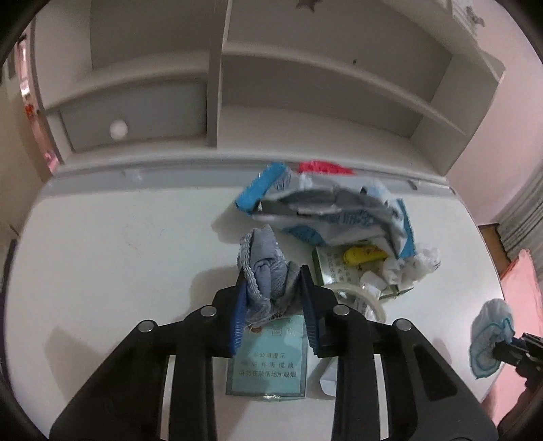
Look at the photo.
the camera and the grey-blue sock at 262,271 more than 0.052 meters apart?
yes
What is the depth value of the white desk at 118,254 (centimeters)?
14.9 centimeters
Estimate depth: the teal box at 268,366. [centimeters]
11.7 centimeters
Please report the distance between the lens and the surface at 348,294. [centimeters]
14.4 centimeters
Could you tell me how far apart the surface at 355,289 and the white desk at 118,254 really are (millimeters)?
199 millimeters
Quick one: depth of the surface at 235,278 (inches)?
6.2 inches
